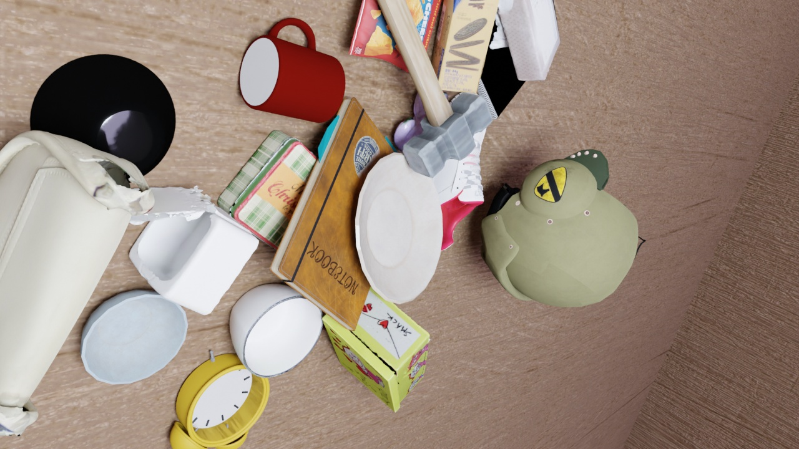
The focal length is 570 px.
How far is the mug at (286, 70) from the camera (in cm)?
59.3
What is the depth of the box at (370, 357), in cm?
80.3
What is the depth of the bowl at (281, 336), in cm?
72.0
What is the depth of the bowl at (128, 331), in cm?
60.2
